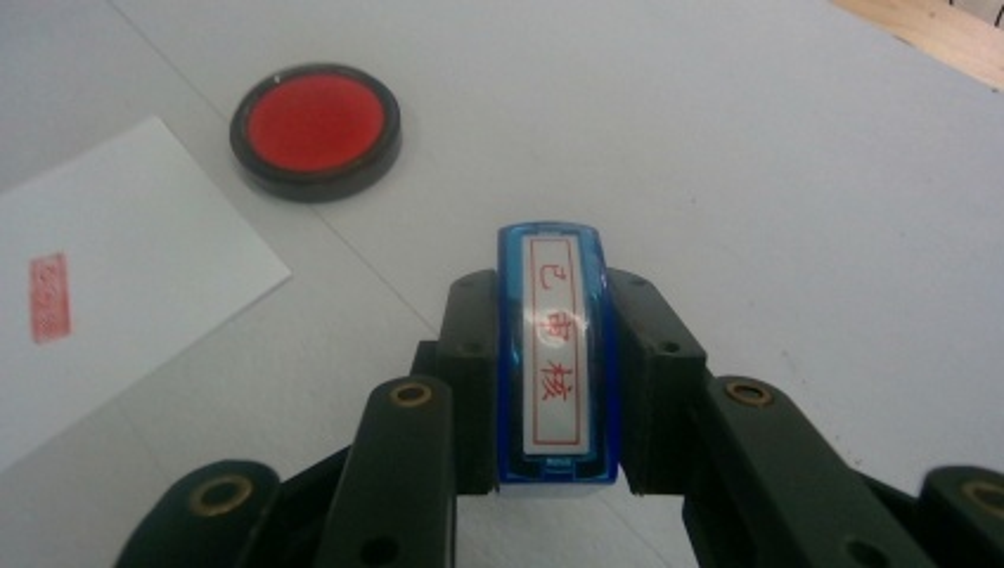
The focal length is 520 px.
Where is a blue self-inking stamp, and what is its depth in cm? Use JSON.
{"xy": [560, 417], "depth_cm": 8.6}
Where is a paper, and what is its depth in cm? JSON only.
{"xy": [138, 261], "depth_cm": 19.2}
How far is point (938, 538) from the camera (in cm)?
5.6
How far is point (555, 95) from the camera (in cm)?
24.5
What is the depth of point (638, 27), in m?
0.27
